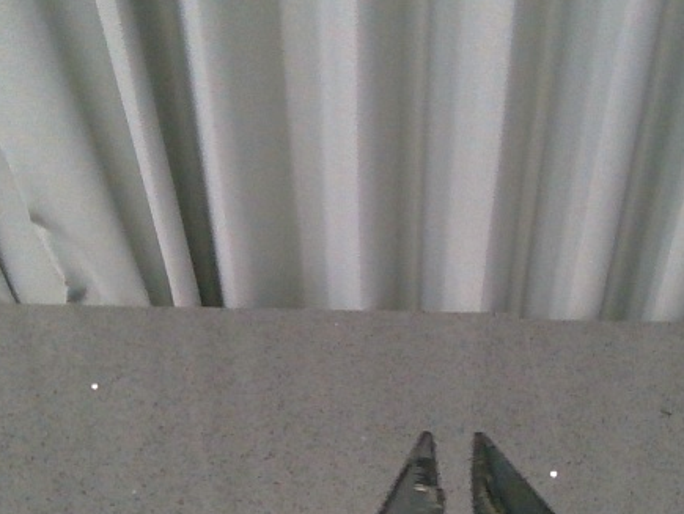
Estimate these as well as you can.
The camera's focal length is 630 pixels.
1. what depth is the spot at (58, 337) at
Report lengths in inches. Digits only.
25.8
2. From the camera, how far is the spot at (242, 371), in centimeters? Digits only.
59.2
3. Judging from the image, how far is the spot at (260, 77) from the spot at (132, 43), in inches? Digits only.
4.5
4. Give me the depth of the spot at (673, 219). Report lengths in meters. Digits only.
0.619
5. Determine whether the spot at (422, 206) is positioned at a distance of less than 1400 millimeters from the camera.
yes
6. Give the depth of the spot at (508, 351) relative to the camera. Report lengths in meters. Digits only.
0.613
